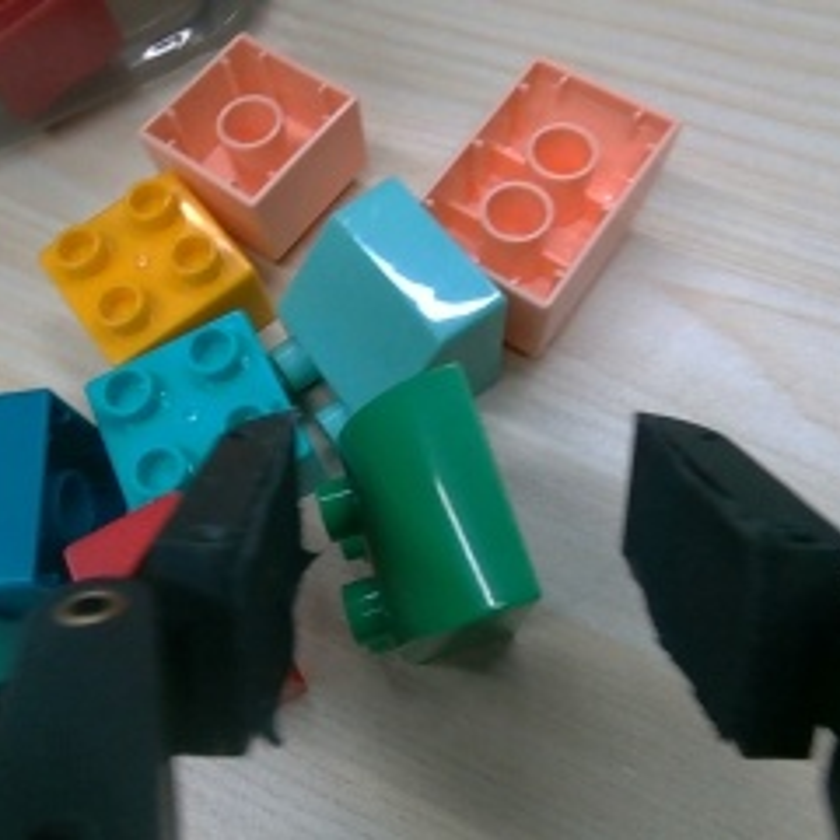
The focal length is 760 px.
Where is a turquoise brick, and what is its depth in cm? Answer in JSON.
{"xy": [201, 386], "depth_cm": 13.3}
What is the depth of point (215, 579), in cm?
6.8
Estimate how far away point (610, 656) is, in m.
0.130
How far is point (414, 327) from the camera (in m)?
0.122
